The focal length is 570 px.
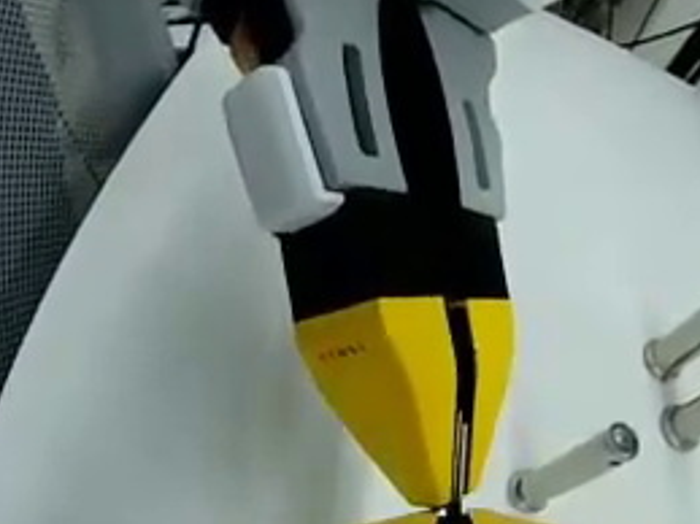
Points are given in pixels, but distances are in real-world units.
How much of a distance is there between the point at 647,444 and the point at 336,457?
15.0 cm

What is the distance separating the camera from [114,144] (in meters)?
0.280

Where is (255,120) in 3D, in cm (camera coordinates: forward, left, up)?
(10.6, 1.8, 2.7)

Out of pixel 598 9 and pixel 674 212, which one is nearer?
pixel 674 212

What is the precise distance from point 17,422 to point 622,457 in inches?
8.09

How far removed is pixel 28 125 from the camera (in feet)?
0.723

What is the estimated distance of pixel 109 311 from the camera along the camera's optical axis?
0.209 meters

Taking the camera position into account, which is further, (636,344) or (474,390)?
(636,344)

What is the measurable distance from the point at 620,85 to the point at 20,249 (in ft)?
1.526

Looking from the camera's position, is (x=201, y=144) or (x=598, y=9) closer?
(x=201, y=144)

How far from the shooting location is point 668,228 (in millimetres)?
342

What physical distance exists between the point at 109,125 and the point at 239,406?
165 millimetres

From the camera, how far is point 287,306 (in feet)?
0.761

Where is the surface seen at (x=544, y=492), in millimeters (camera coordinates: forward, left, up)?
(192, -70, -87)

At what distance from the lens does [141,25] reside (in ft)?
0.898

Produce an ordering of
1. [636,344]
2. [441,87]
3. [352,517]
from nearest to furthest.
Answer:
[441,87], [352,517], [636,344]

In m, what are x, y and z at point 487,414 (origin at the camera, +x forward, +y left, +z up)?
(0.128, -0.032, -0.036)

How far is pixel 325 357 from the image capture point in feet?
0.362

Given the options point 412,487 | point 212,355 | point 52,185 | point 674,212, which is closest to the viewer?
point 412,487

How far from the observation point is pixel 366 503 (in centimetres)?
19.2

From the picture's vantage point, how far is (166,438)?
0.187 m

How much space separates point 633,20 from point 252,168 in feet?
7.517
